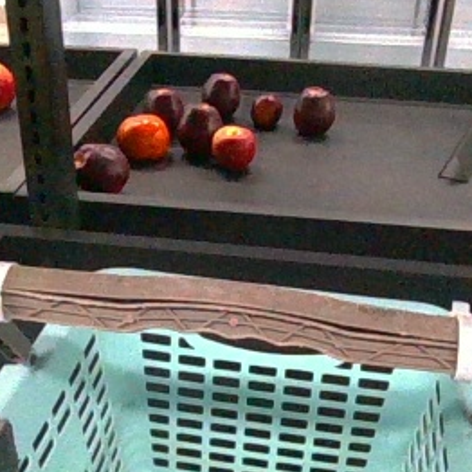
Measured from the camera, the red fruit at pixel 235,145 is 1.2 m away.
